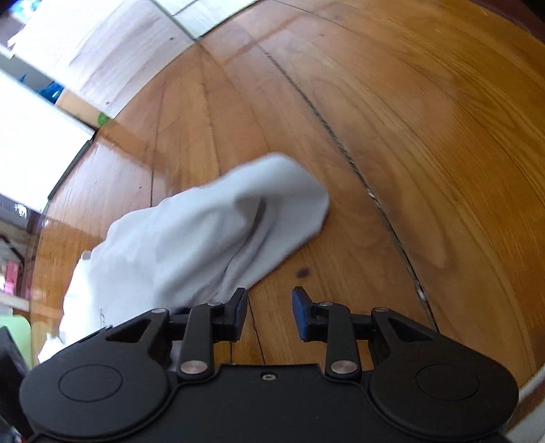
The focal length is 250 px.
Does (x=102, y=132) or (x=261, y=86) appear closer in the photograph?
(x=261, y=86)

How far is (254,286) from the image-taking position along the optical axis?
0.813 ft

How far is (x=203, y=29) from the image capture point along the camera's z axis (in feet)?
2.253

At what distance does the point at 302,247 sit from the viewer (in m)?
0.238

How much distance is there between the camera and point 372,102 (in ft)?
0.833

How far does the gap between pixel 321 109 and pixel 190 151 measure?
0.737 feet

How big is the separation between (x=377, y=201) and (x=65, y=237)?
931mm

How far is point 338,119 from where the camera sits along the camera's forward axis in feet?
0.889

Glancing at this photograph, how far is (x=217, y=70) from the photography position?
1.592ft

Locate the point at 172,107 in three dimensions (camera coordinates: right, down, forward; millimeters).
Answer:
(-220, -298, 526)

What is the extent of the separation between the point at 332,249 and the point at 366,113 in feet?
0.530

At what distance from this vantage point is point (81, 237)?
0.582m

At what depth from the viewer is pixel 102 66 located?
648 millimetres

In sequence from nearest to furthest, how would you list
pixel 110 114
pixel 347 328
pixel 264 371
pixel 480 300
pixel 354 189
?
pixel 264 371, pixel 347 328, pixel 480 300, pixel 354 189, pixel 110 114

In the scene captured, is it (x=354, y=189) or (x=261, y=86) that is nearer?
(x=354, y=189)

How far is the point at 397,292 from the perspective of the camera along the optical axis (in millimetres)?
181

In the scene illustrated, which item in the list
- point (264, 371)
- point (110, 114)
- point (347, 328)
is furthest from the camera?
point (110, 114)

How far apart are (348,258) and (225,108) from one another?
328 mm

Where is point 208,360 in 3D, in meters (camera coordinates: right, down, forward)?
(-0.015, 0.033, 0.061)

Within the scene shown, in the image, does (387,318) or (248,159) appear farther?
(248,159)

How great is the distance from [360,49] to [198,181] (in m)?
0.321

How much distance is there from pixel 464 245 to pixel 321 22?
19.01 inches

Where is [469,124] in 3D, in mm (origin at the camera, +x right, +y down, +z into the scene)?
(212, -114, 185)
